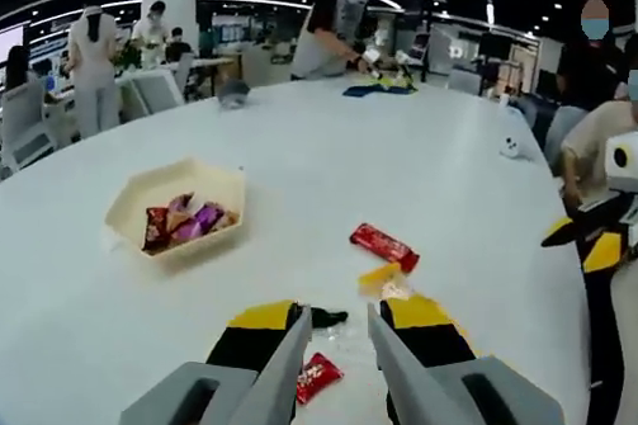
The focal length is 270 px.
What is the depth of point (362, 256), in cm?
29.9
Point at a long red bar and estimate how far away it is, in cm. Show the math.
Pixel: (383, 248)
Opposite edges: (354, 230), (417, 264)
Span in pixels = √((417 - 354)² + (264 - 230)²) = 72 px
True span ≈ 8.5 cm
Distance = focal length × true span / span in pixels = 270 × 8.5 / 72 = 31.9 cm
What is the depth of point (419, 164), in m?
0.53
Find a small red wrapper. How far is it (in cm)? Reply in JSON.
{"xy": [317, 376], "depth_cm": 16.4}
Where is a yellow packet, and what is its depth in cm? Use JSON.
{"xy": [381, 279], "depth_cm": 25.1}
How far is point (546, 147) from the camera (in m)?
1.14
